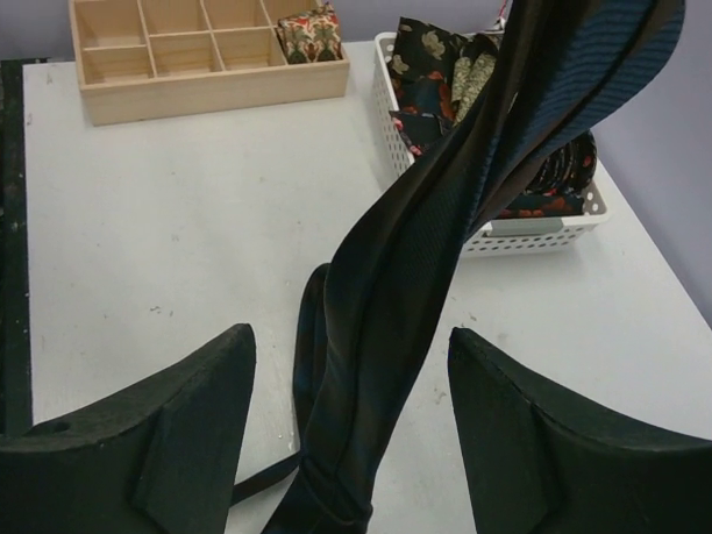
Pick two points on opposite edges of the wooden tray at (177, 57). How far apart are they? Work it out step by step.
Real span ~ 31.1 cm
Opposite edges: (77, 62), (348, 62)
Span in pixels = 348 - 77 = 271 px
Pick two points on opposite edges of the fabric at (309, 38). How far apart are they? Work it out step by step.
Real span ~ 7.4 cm
Opposite edges: (281, 48), (339, 29)
Span in pixels = sqrt((339 - 281)**2 + (48 - 29)**2) = 61 px
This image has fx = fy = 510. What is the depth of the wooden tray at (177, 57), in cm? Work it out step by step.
Distance = focal length * real span / span in pixels = 510 * 31.1 / 271 = 58.5 cm
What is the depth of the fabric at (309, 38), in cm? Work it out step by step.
Distance = focal length * real span / span in pixels = 510 * 7.4 / 61 = 61.9 cm
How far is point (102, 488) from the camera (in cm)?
6.3
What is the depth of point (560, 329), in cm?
55.0
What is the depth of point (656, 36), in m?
0.087
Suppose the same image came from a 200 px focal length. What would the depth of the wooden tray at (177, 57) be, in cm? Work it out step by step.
Distance = focal length * real span / span in pixels = 200 * 31.1 / 271 = 23.0 cm
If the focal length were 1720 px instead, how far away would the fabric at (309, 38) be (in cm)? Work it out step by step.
Distance = focal length * real span / span in pixels = 1720 * 7.4 / 61 = 208.7 cm
